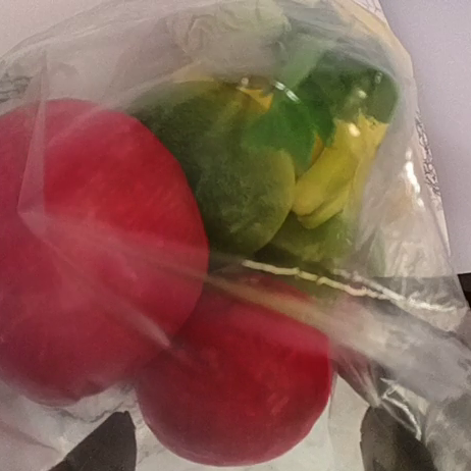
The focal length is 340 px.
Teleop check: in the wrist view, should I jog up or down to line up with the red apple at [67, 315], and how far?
4.4 centimetres up.

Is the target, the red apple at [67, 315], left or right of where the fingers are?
Left.

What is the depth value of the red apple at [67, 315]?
About 7.1 centimetres.

